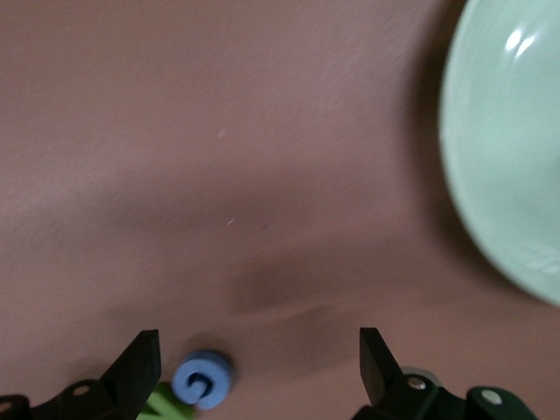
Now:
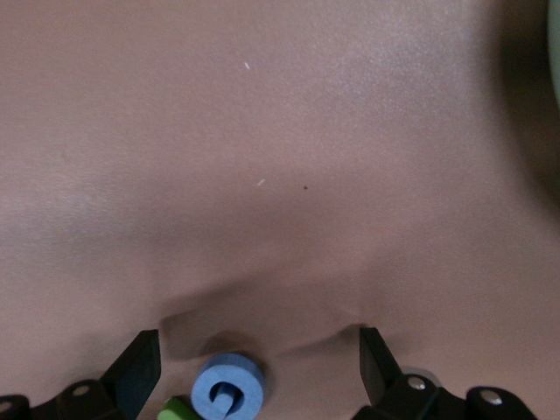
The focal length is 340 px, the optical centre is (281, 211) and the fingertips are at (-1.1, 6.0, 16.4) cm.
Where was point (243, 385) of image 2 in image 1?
[214, 375]
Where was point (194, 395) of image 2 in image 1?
[175, 382]
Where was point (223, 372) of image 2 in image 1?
[198, 365]
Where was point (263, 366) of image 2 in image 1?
[231, 360]
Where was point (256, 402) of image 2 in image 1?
[224, 389]
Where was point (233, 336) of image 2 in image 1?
[208, 337]
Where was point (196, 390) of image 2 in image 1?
[177, 378]
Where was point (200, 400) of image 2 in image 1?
[180, 385]
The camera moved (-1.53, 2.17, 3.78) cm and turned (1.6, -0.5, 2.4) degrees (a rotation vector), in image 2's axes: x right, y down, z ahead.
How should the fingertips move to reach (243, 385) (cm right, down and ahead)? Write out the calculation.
Same point in image 1: (214, 375)
Lens distortion: small
With the camera's turn undone = (214, 375) rotated by (-1.6, 0.5, -2.4) degrees = (223, 389)
Shift in x = 223 − 243 = -20 px
Pixels from centre = 223 − 281 = -58 px
Depth = (focal length × move right − pixels from centre × move ahead) / shift = (340 × (-1.53) − (-58) × 3.78) / (-20) = (-520.2 − (-219.24)) / (-20) = -300.96 / (-20) = 15.0 cm
Right of the camera = (x − centre x) × depth / focal length = (243 − 281) × 15.0 / 340 = -1.7 cm
Down from the camera = (y − centre y) × depth / focal length = (385 − 211) × 15.0 / 340 = 7.7 cm
From the fingertips = (right, down, depth) − fingertips = (-1.7, 7.7, 15.0) − (-1.1, 6.0, 16.4) = (-0.6, 1.7, -1.4) cm
Would closing now pinch that exact spot? maybe
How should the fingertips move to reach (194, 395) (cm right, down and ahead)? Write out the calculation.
Same point in image 1: (175, 382)
Lens distortion: small
With the camera's turn undone = (175, 382) rotated by (-1.6, 0.5, -2.4) degrees = (184, 398)
Shift in x = 184 − 194 = -10 px
Pixels from centre = 184 − 281 = -97 px
Depth = (focal length × move right − pixels from centre × move ahead) / shift = (340 × (-1.53) − (-97) × 3.78) / (-10) = (-520.2 − (-366.66)) / (-10) = -153.54 / (-10) = 15.4 cm
Right of the camera = (x − centre x) × depth / focal length = (194 − 281) × 15.4 / 340 = -3.9 cm
Down from the camera = (y − centre y) × depth / focal length = (395 − 211) × 15.4 / 340 = 8.3 cm
From the fingertips = (right, down, depth) − fingertips = (-3.9, 8.3, 15.4) − (-1.1, 6.0, 16.4) = (-2.8, 2.3, -1.0) cm
Would closing now pinch that exact spot? no
